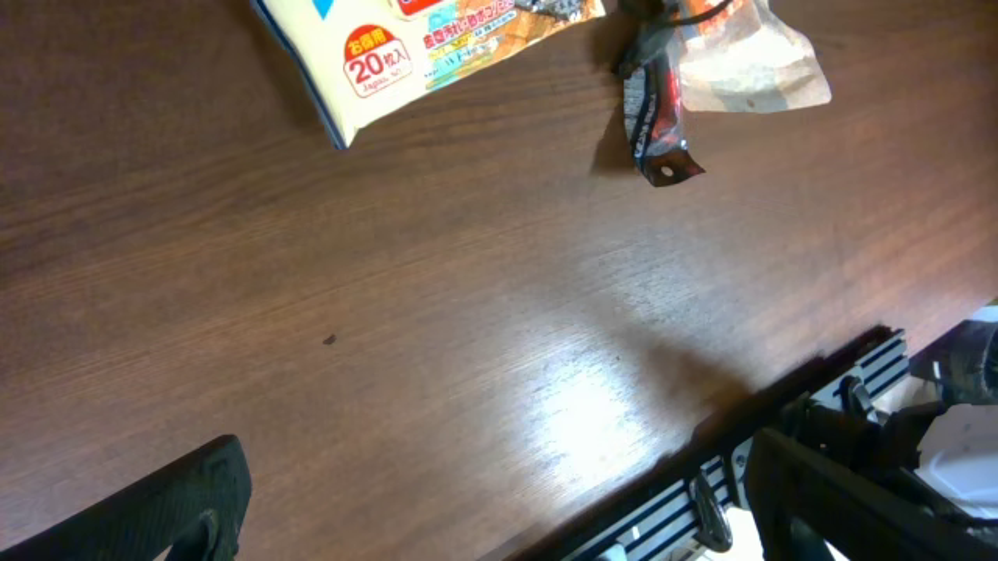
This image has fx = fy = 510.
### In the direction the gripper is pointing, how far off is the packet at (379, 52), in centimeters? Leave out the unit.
25.3

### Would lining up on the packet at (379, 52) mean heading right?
nope

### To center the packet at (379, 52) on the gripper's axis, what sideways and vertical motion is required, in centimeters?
7.0 left, 6.3 up

